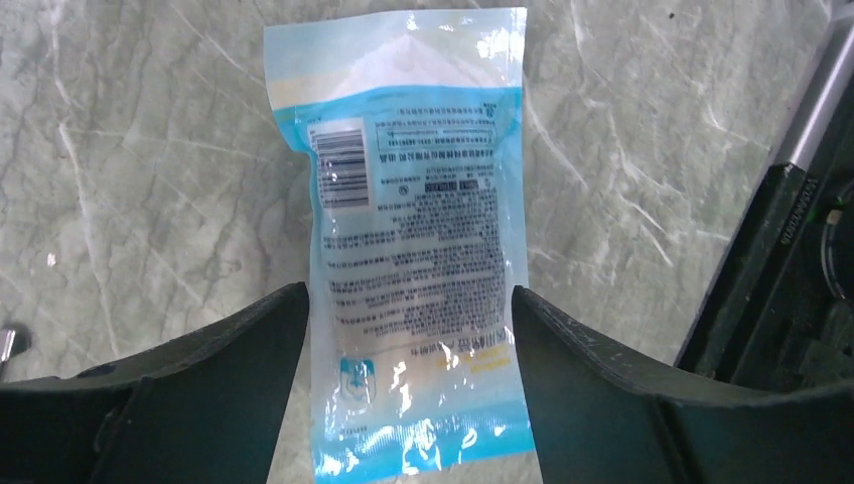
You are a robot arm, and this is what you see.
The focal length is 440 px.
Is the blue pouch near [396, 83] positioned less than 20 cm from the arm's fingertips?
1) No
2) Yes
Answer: 2
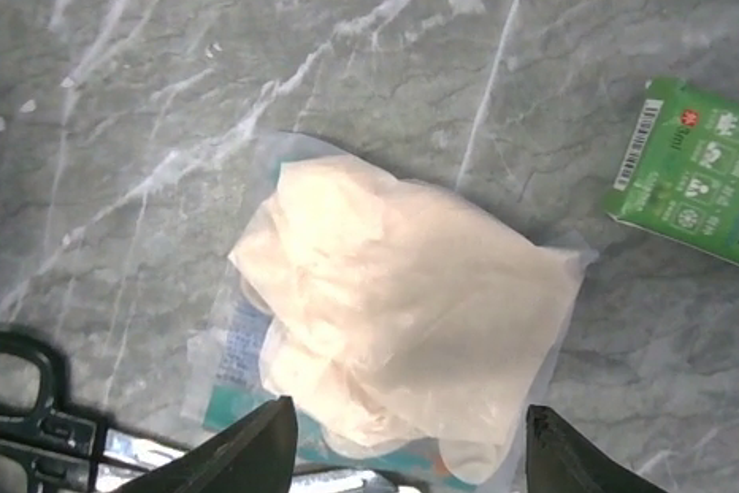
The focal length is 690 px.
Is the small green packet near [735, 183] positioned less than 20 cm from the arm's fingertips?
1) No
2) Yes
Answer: 2
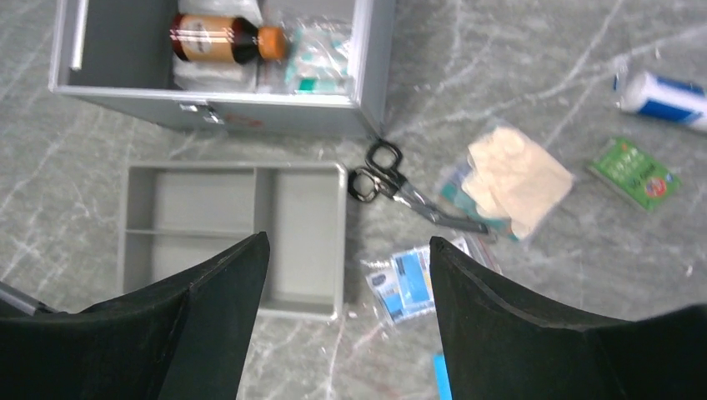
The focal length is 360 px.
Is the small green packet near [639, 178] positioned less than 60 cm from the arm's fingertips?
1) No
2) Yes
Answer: 2
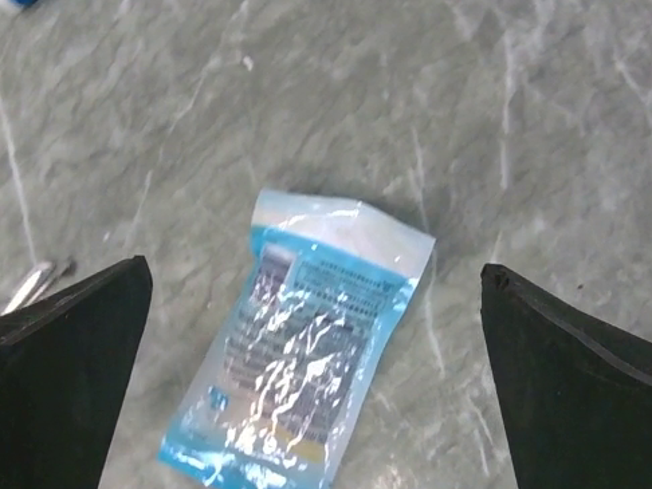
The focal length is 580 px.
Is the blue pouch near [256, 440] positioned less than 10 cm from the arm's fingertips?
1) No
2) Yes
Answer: 1
